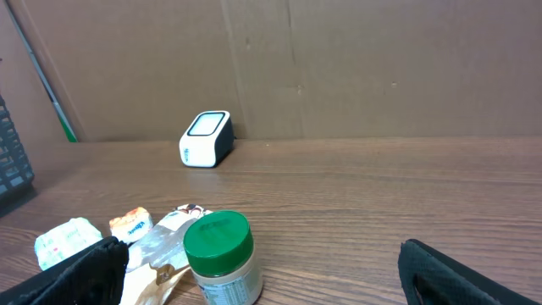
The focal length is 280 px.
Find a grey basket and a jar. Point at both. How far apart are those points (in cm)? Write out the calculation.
Grey basket: pixel (15, 169), depth ≈ 54.5 cm
Jar: pixel (218, 241), depth ≈ 25.5 cm
Difference across the image ≈ 46.3 cm
Depth difference = 54.5 - 25.5 = 29.0 cm
Total distance = √(difference across the image² + depth difference²) = √(46.3² + 29.0²) = 54.6 cm
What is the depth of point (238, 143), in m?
0.684
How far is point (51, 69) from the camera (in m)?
0.844
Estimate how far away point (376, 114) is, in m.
0.574
